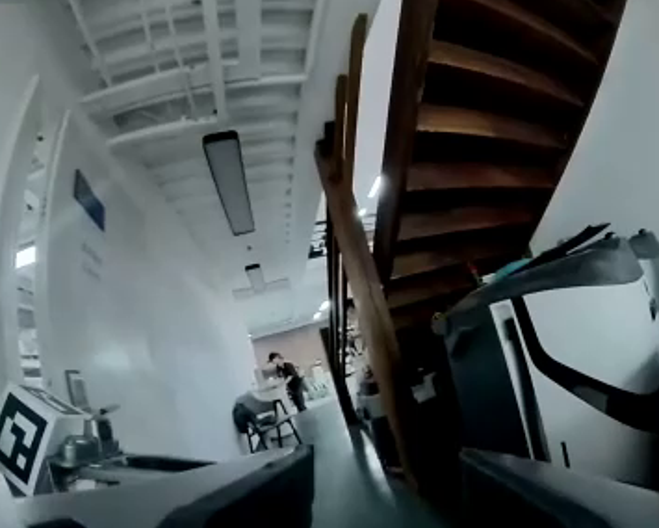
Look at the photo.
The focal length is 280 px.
Input: Find the depth of the spot at pixel x=531, y=302. Use m. Leave out the unit.
Output: 0.604
Input: depth from camera for the spot at pixel x=403, y=67
Use m. Leave out the unit.
Output: 1.011
Input: Find the depth of the spot at pixel x=361, y=60. Use m. Leave out the unit.
Output: 1.201
Input: quick check: the spot at pixel x=424, y=270 or the spot at pixel x=529, y=378 closer to cam?
Output: spot at pixel x=529, y=378
Input: The spot at pixel x=420, y=374 is how far from the camera, in m? Leave out the unit.
Output: 1.773
